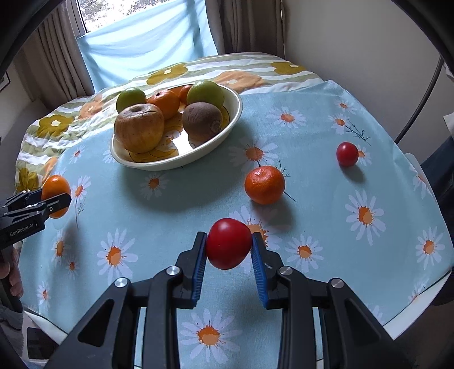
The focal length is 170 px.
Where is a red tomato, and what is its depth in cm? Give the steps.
Position in the image: (229, 241)
Opposite edges: (208, 236), (248, 253)
Size in the image = √((248 - 208)² + (253 - 236)²) = 43 px
Real size ≈ 2.9 cm
Distance from the camera = focal length · real size / size in the image = 170 · 2.9 / 43 = 11.5 cm
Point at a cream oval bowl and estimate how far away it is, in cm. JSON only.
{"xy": [232, 103], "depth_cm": 23.1}
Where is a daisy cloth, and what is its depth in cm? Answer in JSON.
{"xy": [368, 224], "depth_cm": 14.7}
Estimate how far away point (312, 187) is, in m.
0.18
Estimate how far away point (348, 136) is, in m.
0.21
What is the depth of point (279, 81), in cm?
64.8
